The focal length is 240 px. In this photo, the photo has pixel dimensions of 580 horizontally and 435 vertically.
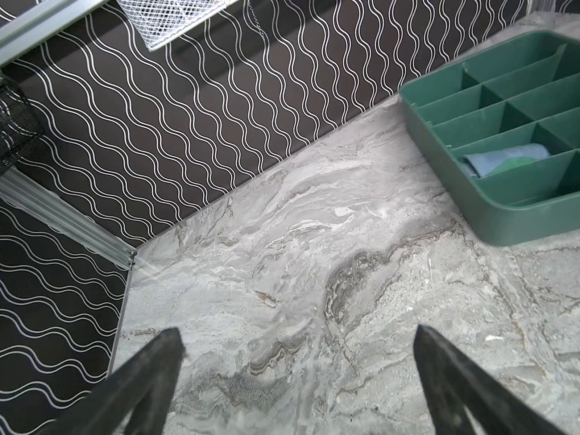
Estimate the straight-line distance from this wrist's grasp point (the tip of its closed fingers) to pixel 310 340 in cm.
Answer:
25.4

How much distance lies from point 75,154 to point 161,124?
0.571 feet

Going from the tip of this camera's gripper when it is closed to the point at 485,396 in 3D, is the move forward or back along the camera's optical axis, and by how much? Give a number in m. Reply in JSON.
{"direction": "back", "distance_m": 0.032}

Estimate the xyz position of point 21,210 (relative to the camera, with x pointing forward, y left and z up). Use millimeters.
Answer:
(493, 520, 13)

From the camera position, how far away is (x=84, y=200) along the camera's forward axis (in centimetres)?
55.6

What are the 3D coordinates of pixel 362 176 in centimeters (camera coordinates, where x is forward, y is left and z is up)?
(45.7, -13.8, 7.5)

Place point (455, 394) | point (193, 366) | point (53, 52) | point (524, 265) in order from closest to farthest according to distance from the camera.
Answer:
point (455, 394) → point (524, 265) → point (193, 366) → point (53, 52)

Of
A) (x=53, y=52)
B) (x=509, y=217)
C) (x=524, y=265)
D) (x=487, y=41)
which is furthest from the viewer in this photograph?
(x=487, y=41)

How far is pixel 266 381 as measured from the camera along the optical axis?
320 millimetres

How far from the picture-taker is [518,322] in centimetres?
24.9

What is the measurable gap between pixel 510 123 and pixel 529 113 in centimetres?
3.0

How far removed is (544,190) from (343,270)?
27.5cm

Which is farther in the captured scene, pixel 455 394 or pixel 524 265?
pixel 524 265

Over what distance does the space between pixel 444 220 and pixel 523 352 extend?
0.16 metres

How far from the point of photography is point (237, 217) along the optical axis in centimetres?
53.6

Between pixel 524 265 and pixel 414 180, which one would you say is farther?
pixel 414 180

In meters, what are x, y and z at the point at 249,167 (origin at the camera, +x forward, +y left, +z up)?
(0.616, 0.103, 0.120)

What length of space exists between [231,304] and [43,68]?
0.48 meters

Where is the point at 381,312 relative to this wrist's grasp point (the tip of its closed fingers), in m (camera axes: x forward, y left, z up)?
(0.213, -0.113, -0.065)

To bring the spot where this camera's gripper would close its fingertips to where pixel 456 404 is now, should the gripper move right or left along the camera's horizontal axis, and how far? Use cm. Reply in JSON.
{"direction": "right", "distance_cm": 4.8}

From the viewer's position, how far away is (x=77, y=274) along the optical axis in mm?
533

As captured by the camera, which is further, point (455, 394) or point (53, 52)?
point (53, 52)

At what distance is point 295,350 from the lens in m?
0.33

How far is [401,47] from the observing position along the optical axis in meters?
0.54

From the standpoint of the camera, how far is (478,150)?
0.34m

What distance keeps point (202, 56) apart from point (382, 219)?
1.427ft

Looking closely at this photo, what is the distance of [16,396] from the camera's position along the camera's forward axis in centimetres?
37.1
